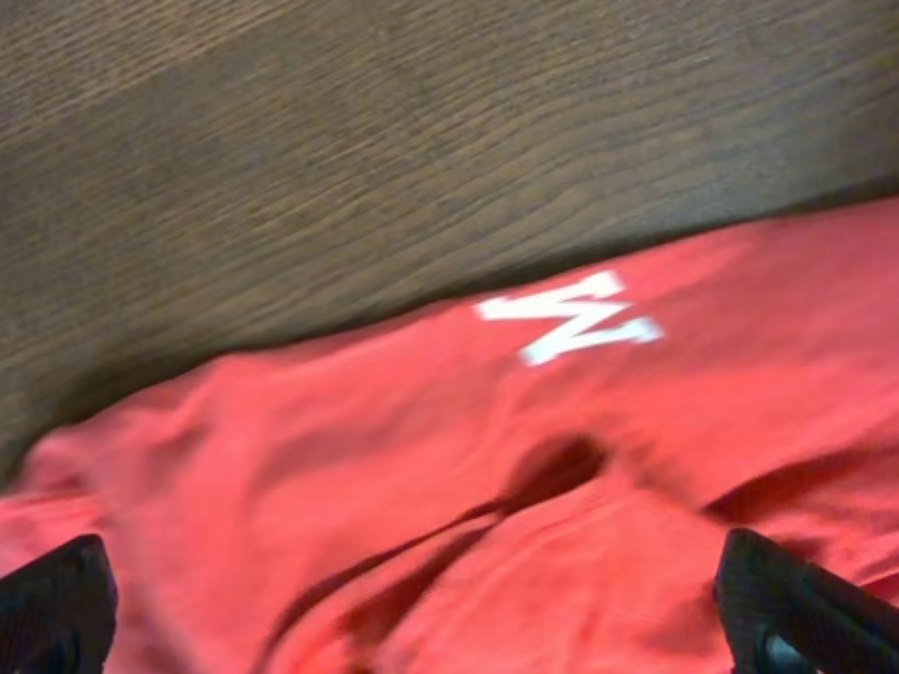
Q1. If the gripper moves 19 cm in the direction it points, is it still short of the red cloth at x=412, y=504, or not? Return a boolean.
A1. false

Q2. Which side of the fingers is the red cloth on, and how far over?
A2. left: 0.2 cm

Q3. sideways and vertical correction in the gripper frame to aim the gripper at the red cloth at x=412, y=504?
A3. left: 0.2 cm; down: 7.2 cm

